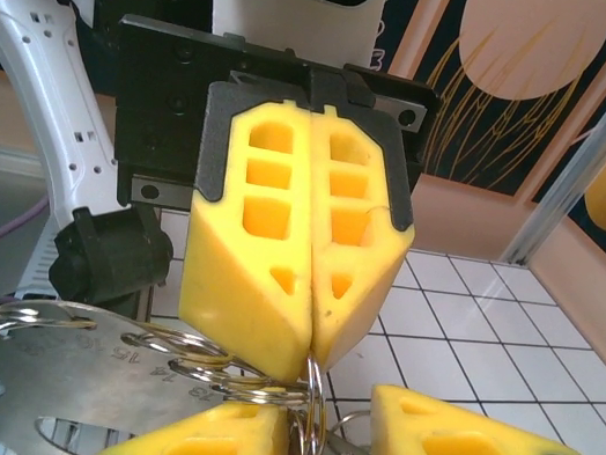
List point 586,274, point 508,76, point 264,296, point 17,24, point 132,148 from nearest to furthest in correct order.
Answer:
1. point 264,296
2. point 132,148
3. point 17,24
4. point 508,76
5. point 586,274

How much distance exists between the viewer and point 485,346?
0.65 metres

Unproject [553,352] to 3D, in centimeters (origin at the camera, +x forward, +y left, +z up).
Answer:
(68.9, -39.2, -19.5)

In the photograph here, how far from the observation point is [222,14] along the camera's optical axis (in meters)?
0.14

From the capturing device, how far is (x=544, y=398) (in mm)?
597

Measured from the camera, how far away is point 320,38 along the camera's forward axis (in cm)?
14.2

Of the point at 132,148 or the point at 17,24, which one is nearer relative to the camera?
the point at 132,148

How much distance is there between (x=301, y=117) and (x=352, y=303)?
0.05 m

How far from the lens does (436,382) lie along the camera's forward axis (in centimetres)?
56.0

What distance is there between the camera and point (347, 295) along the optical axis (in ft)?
0.30

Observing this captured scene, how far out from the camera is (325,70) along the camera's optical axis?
13.8 centimetres

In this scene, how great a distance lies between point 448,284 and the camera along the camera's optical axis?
74.9 centimetres

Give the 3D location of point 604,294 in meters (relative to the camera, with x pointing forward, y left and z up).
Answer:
(0.775, -0.530, -0.118)

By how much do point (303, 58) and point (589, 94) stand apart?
0.80 meters

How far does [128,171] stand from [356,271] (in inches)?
3.61

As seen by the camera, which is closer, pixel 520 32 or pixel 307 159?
pixel 307 159

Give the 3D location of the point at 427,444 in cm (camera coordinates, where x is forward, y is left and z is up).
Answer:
(6.8, -1.9, -3.3)

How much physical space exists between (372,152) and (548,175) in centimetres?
86.7

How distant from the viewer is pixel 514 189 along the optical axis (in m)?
0.86

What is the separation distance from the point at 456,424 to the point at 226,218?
0.06m

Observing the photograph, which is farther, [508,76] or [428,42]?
[508,76]

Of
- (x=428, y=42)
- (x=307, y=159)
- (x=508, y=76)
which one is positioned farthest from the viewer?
(x=508, y=76)

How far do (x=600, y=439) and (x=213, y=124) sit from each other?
2.250 feet
